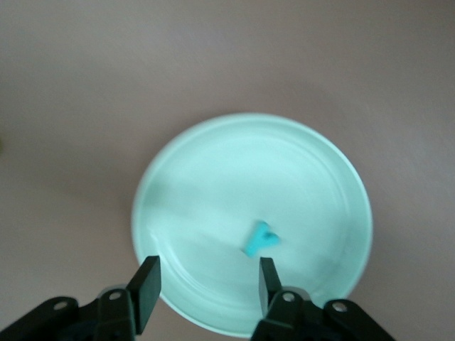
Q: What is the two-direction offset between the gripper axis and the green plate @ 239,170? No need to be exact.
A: right by 2 centimeters / up by 5 centimeters
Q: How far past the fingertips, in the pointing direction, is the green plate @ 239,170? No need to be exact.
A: around 8 centimeters
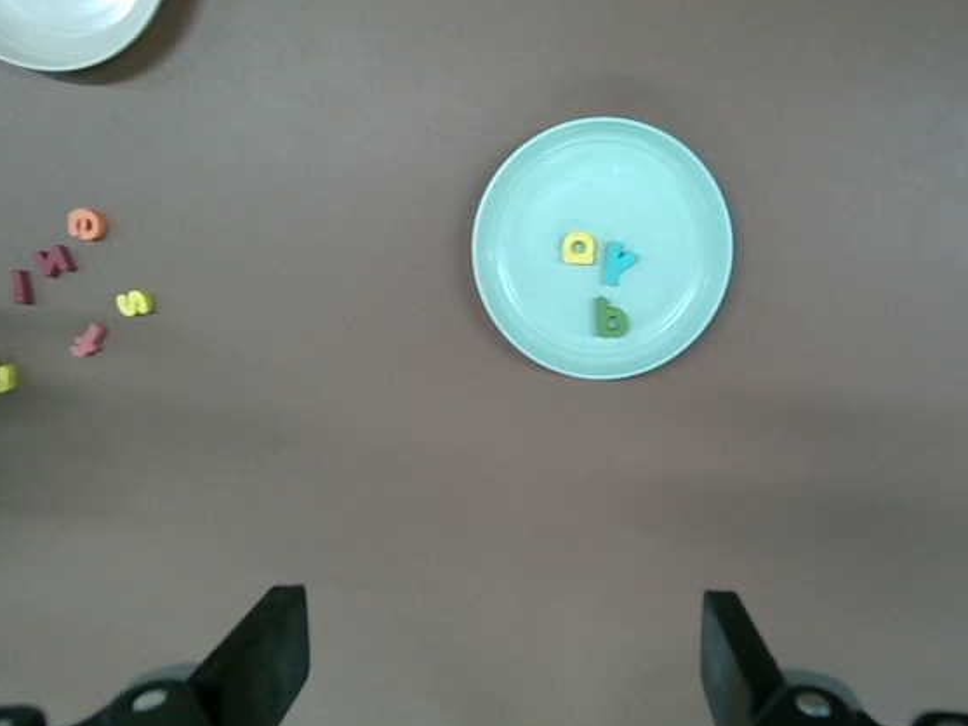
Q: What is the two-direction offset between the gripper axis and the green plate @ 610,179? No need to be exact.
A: right by 6 centimeters / up by 16 centimeters
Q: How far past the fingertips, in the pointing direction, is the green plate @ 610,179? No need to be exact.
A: around 38 centimeters
